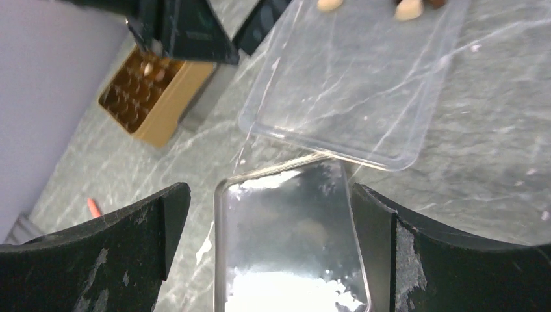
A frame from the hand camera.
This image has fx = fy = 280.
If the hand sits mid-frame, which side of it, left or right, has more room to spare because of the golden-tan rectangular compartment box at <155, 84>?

right

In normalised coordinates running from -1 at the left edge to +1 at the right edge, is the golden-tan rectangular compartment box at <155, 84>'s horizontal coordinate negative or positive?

negative

